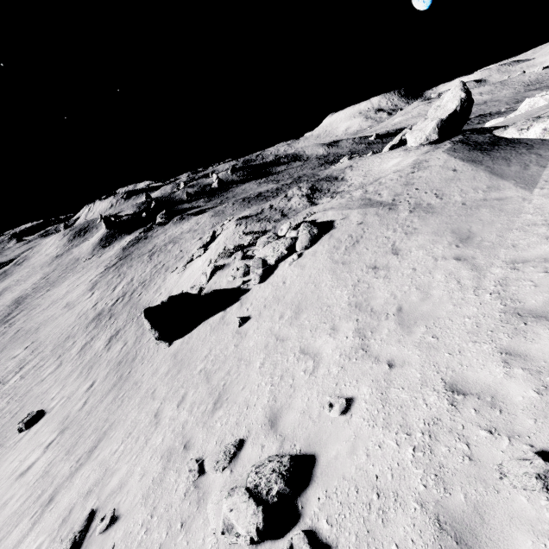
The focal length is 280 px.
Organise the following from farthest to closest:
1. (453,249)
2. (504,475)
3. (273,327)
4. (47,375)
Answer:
(47,375) → (273,327) → (453,249) → (504,475)

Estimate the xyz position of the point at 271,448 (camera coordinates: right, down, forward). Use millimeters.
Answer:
(-67, 3830, 6075)

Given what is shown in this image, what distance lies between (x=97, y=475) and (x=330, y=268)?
1084cm

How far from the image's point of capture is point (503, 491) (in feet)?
11.3

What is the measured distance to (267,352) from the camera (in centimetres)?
944

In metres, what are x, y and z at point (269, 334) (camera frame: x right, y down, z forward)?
(-0.18, 2.22, 10.24)

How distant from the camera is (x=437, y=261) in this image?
27.8ft

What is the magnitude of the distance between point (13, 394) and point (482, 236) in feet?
104

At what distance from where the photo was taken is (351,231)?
43.3 ft

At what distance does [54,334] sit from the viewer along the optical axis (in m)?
28.8

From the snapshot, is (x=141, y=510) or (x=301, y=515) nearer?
(x=301, y=515)

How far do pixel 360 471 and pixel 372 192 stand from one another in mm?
15825

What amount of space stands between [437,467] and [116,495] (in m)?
8.23

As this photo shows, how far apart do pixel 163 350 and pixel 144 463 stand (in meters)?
7.35

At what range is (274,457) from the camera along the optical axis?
18.8 ft

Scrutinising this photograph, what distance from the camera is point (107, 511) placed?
719 centimetres

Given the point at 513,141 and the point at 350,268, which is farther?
the point at 513,141

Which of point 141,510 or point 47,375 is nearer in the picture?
point 141,510

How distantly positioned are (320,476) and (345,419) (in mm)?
1165

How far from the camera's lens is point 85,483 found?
889cm

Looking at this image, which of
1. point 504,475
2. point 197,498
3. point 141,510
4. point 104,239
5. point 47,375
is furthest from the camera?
point 104,239

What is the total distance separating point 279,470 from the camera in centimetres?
519

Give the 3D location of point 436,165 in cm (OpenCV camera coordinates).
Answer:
(811, -548, 1389)
